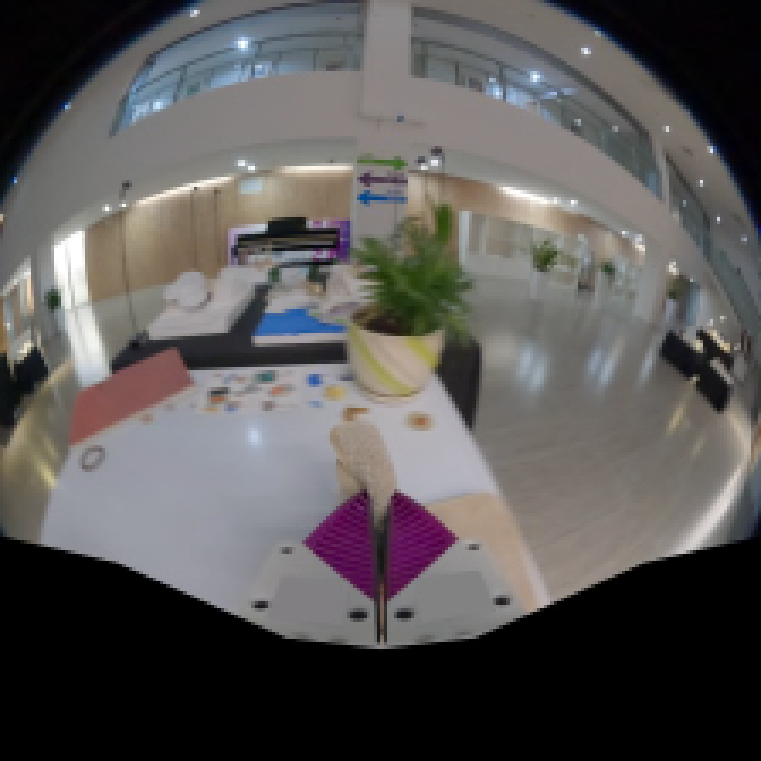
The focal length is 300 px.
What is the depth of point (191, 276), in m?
0.89
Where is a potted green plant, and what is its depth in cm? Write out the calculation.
Pixel: (416, 287)
Endpoints: (373, 299), (468, 305)
Size in pixels = √((468 − 373)² + (305 − 299)²) = 95 px
True size ≈ 15.7 cm
Depth = focal length × true size / size in pixels = 300 × 15.7 / 95 = 49.6 cm
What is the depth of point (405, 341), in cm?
45.9
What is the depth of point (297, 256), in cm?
341.3
